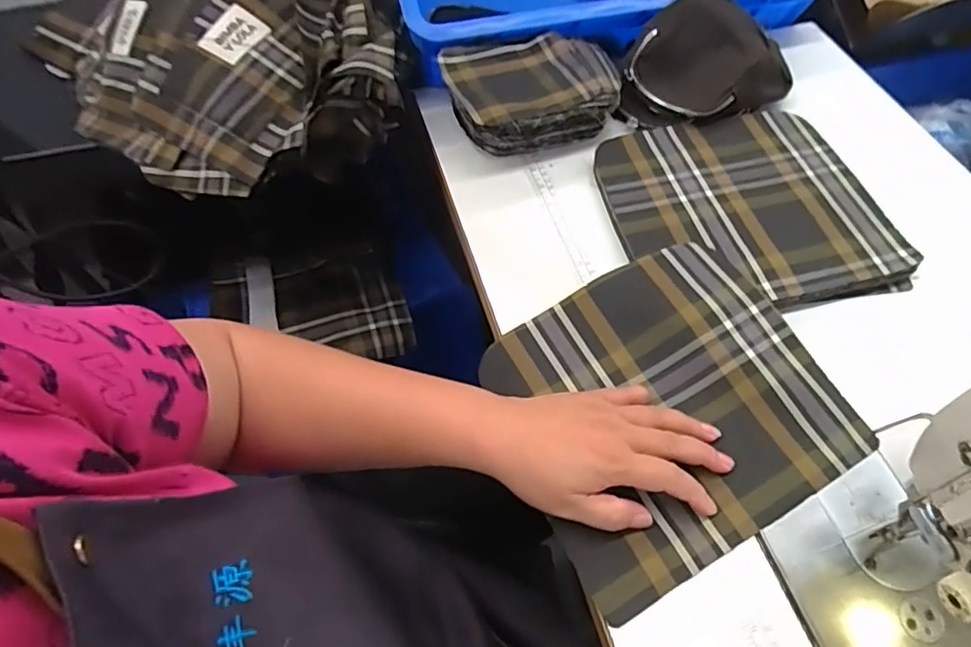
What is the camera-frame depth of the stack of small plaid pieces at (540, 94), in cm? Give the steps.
Edge pixels: (452, 105), (621, 82)
Actual span across the view ≈ 18.2 cm
Span in pixels = √((621 − 452)² + (105 − 82)²) = 171 px
Focal length ≈ 580 px
Distance from the camera = focal length × actual span / span in pixels = 580 × 18.2 / 171 = 61.7 cm
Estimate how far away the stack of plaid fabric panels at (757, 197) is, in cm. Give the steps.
Edge pixels: (596, 151), (922, 258)
Actual span across the view ≈ 33.4 cm
Span in pixels = √((922 − 596)² + (258 − 151)²) = 343 px
Distance from the camera = focal length × actual span / span in pixels = 580 × 33.4 / 343 = 56.5 cm
